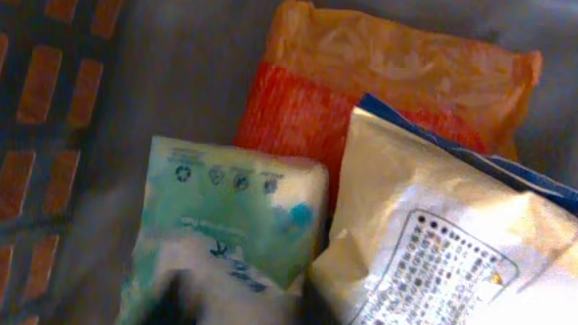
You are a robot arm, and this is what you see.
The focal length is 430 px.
| viewer distance to point (12, 81) | 125 mm |
| point (470, 161) distance to camera | 114 mm |
| point (556, 31) depth from viewpoint | 155 mm |
| larger camera distance point (84, 279) or point (356, 84) | point (84, 279) |
